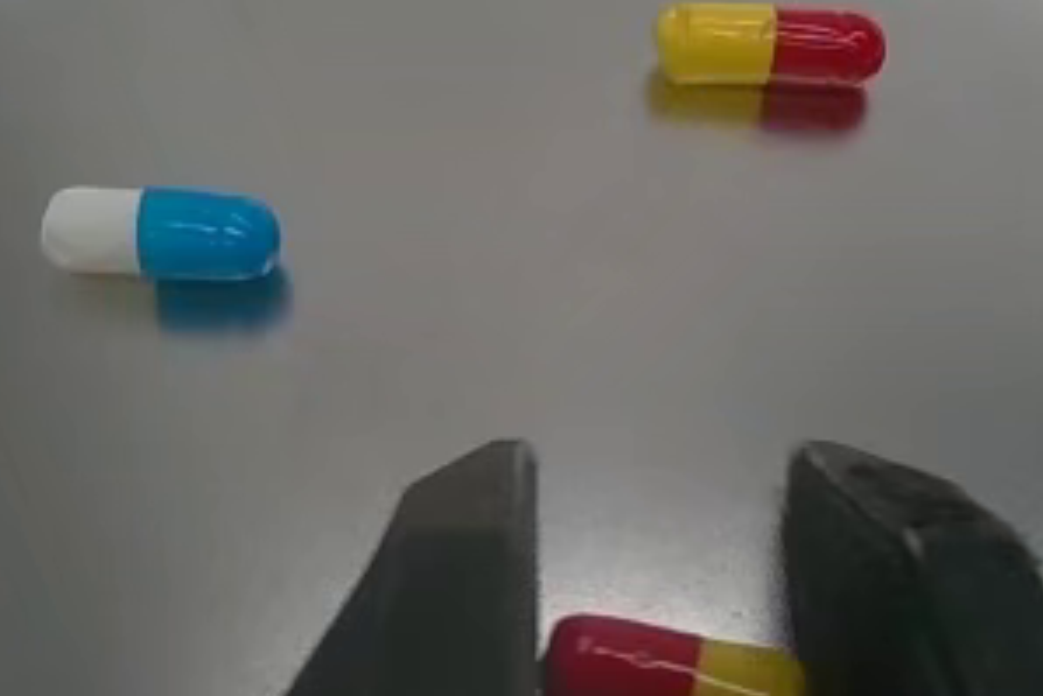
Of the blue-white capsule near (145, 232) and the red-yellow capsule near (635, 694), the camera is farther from the blue-white capsule.
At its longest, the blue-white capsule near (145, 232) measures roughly 2 cm.
